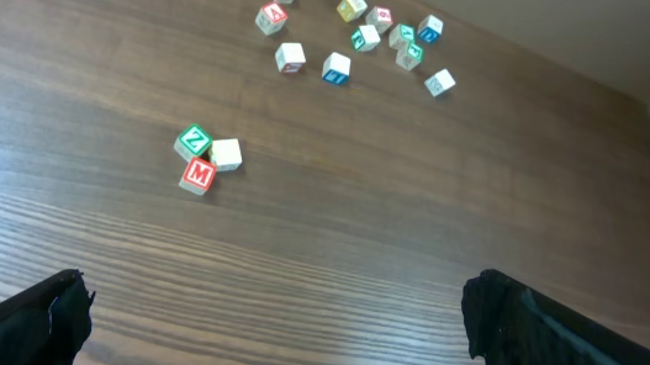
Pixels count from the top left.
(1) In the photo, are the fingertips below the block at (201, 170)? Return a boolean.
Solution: True.
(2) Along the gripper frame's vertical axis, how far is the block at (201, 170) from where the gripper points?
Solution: 14.4 cm down.
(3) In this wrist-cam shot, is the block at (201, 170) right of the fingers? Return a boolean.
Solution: False
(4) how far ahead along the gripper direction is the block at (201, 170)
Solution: 31.5 cm.
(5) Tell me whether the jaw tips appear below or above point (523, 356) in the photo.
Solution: Above.
